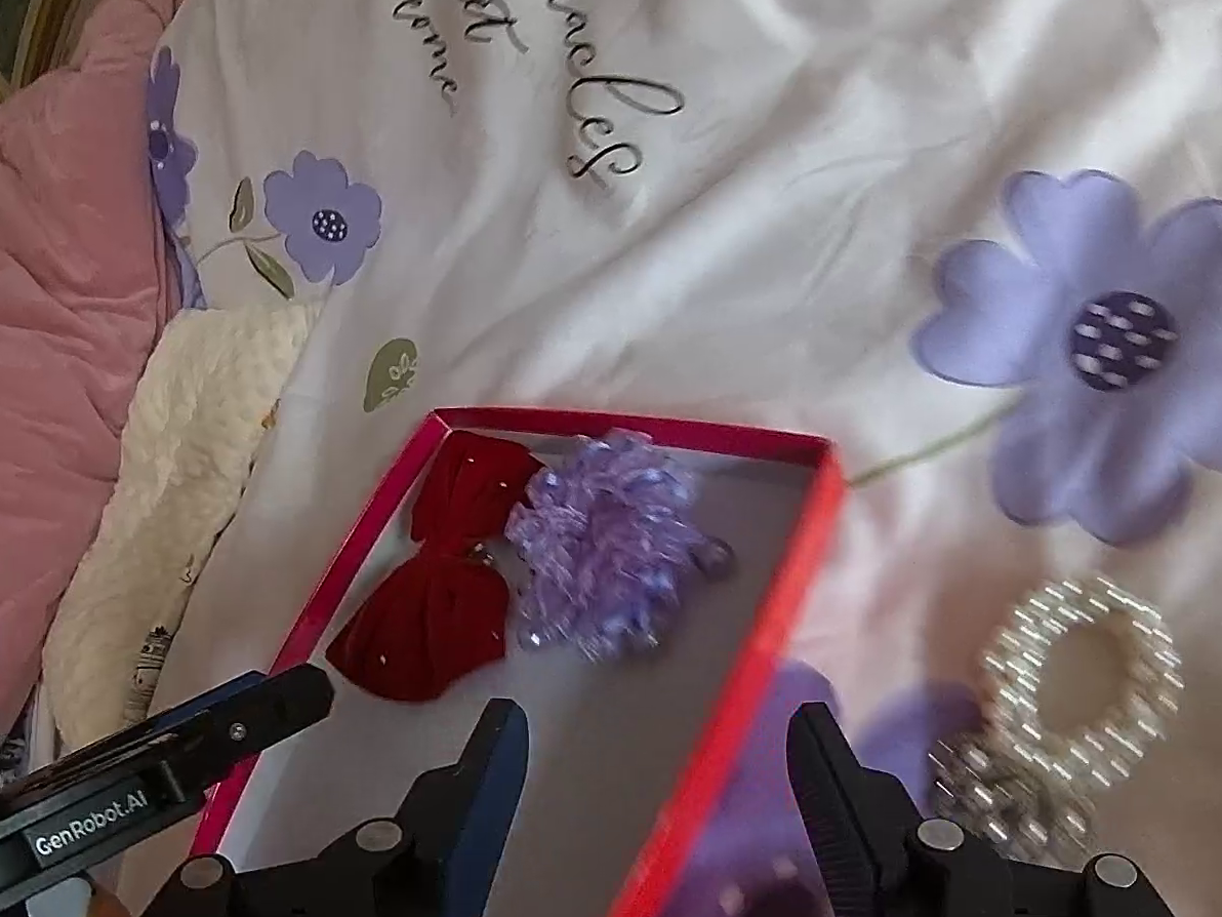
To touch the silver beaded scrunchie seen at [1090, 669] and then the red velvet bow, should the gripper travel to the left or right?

left

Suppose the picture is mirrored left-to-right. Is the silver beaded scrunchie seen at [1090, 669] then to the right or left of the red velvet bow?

left

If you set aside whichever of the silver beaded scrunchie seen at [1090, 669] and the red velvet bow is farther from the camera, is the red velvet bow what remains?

no

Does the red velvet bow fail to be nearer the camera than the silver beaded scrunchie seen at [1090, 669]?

yes

